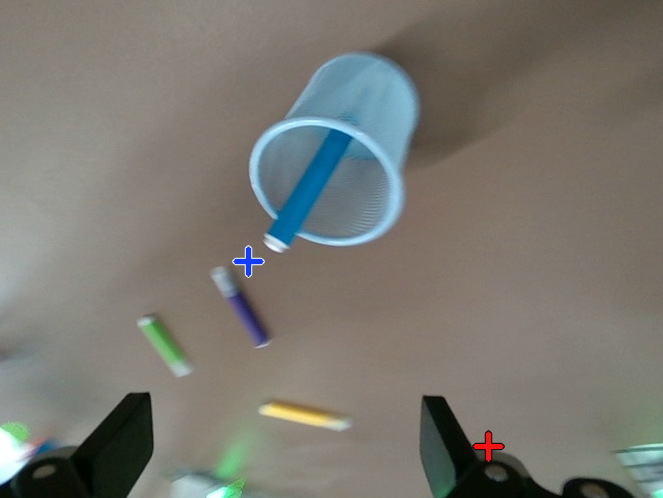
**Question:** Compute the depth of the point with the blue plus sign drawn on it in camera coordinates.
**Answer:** 0.49 m

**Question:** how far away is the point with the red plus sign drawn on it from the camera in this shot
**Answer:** 0.63 m

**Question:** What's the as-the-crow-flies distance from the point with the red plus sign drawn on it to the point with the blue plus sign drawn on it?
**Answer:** 0.42 m

